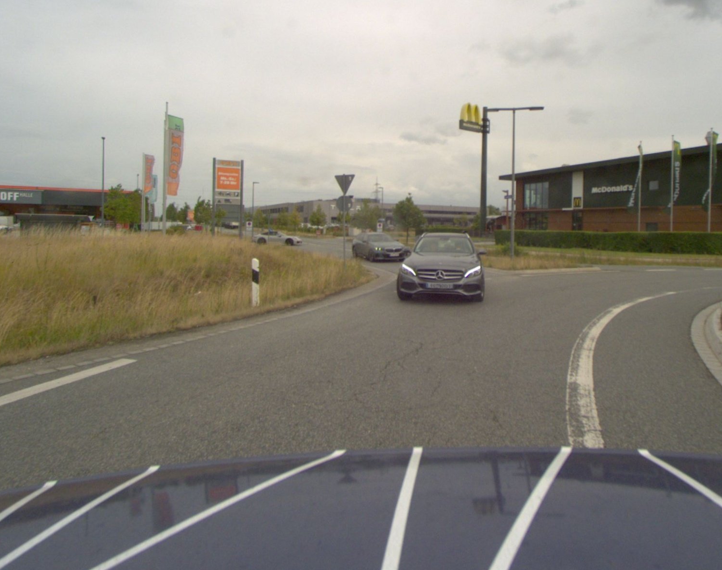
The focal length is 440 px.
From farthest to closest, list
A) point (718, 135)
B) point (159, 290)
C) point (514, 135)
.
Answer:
point (718, 135) > point (514, 135) > point (159, 290)

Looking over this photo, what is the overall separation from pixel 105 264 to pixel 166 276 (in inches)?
58.8

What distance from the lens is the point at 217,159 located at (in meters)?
36.5

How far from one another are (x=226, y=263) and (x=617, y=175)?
152 feet

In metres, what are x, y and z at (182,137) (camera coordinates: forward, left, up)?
(30.06, 11.63, 9.91)

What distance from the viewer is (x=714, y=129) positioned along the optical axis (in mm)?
30959

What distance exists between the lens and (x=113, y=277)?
36.2 feet

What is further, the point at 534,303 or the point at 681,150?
the point at 681,150

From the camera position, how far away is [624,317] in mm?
7983

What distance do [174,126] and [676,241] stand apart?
36.4 metres

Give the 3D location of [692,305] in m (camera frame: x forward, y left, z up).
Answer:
(8.82, -7.25, -0.49)

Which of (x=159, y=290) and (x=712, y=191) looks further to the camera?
(x=712, y=191)

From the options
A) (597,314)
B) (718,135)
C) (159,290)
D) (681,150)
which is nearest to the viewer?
(597,314)

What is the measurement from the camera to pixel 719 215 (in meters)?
35.3

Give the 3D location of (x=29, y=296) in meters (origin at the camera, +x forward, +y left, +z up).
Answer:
(9.75, 6.42, -0.13)

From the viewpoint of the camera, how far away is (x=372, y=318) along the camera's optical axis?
846cm

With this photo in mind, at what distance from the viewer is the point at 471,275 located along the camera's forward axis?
910cm

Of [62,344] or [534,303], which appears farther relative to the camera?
[534,303]

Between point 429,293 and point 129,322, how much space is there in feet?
17.9

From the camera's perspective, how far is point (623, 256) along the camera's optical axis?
26554 mm

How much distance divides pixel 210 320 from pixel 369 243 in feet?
53.4

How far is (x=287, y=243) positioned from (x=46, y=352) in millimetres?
35490

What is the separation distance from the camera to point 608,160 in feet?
144
